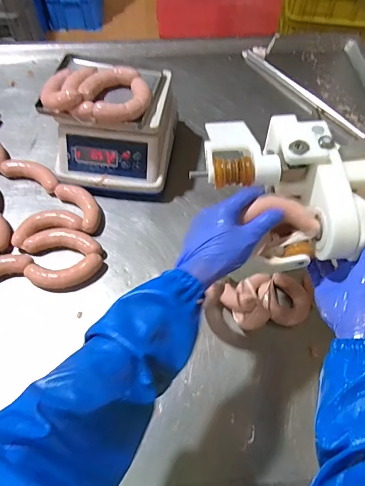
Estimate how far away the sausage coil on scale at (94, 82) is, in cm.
72.6
